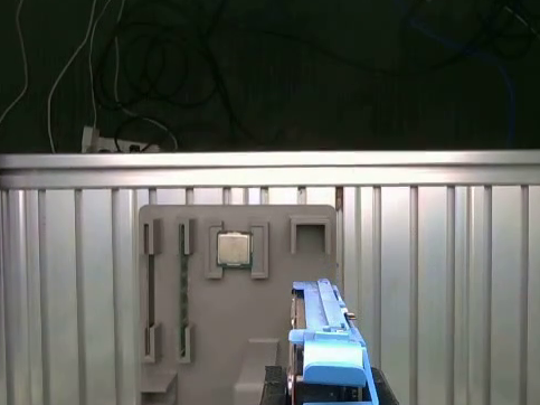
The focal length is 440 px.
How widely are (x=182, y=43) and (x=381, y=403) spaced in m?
1.342

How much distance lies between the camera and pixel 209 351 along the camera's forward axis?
0.467 meters

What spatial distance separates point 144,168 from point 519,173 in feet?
1.307

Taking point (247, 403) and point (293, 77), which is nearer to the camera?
point (247, 403)

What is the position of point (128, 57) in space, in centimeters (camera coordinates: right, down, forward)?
(-41.7, -42.7, 134.2)

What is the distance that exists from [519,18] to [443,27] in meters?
0.225

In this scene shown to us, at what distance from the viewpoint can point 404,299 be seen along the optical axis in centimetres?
46.2

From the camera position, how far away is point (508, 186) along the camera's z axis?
0.455 m

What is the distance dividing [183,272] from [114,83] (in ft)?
3.441

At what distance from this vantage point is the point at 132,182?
0.481 metres

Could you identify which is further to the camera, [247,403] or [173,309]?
[173,309]

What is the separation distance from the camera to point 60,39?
1363 millimetres

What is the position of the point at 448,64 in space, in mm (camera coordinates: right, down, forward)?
(523, -404, 1265)

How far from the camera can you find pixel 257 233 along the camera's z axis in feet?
1.489

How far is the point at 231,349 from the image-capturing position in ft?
1.526

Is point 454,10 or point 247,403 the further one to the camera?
point 454,10

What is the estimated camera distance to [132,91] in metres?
1.341
